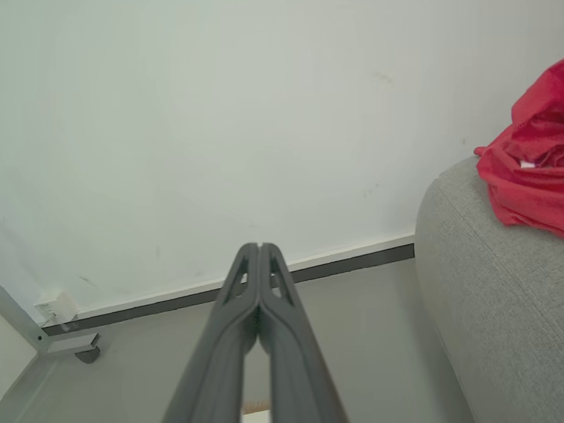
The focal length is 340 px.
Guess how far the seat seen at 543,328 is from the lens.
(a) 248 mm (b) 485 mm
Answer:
a
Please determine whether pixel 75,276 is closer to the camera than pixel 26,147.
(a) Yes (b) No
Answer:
b
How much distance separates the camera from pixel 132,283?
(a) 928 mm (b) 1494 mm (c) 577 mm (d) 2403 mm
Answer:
a
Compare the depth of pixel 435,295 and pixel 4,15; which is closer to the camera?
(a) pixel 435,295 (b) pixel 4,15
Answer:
a
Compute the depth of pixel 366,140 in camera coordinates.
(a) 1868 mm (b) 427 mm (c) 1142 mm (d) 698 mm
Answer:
d
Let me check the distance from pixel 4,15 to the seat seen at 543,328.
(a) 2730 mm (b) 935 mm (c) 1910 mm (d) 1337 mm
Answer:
b
